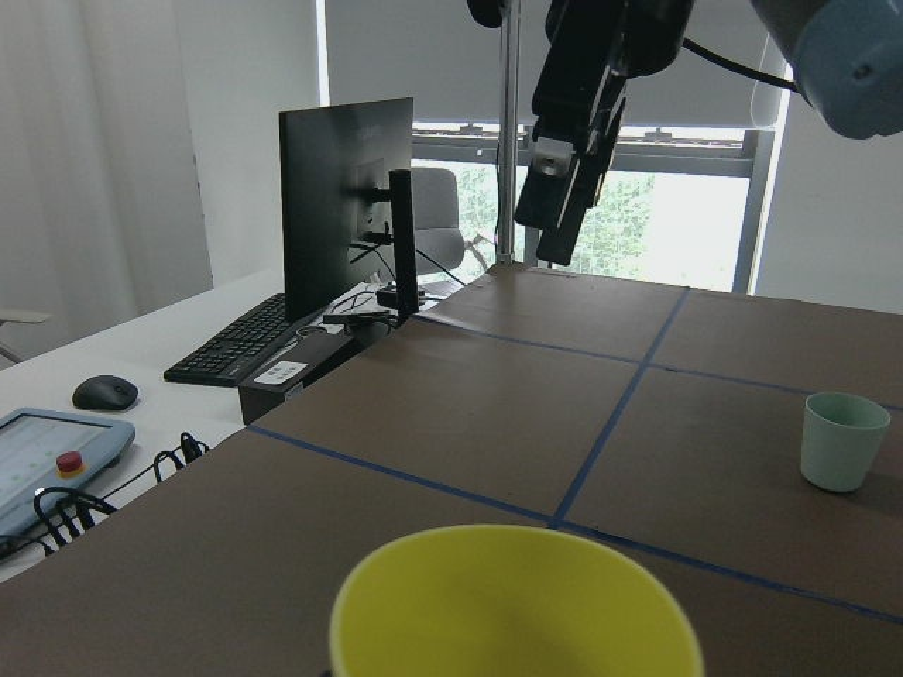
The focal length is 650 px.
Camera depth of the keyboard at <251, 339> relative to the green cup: farther.
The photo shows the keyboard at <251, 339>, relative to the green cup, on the left.
